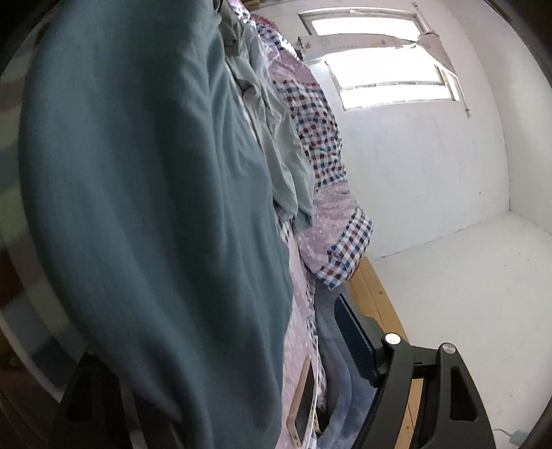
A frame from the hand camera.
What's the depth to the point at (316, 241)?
81.7 centimeters
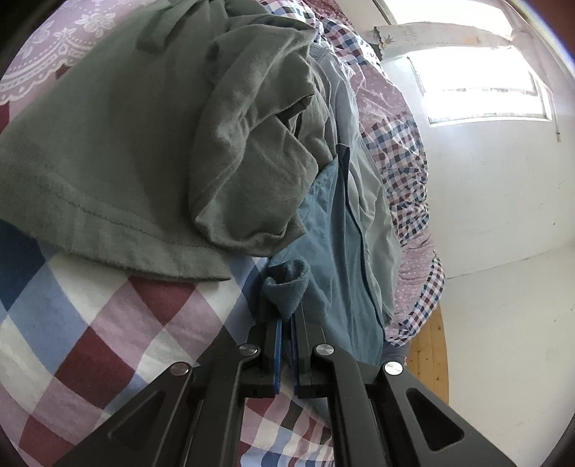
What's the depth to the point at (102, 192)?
5.3 centimeters
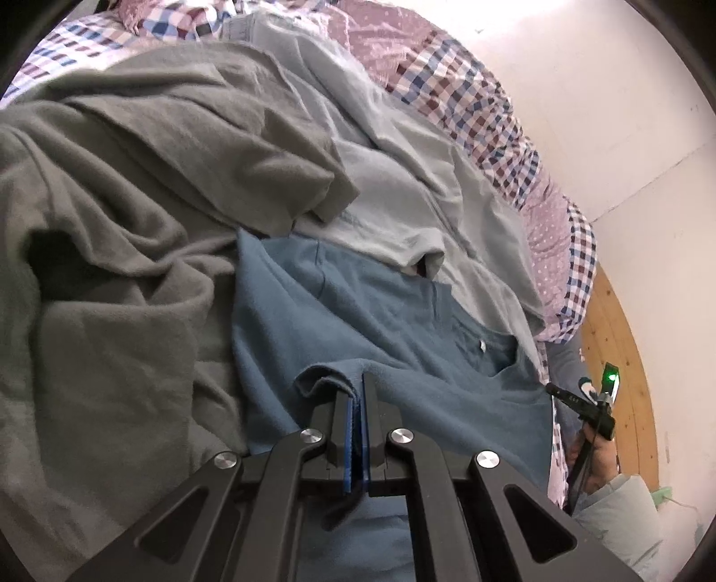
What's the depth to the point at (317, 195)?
18.7 centimeters
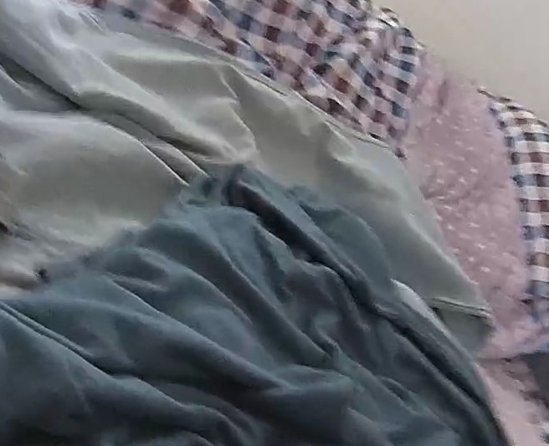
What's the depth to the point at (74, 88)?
41.3 centimeters
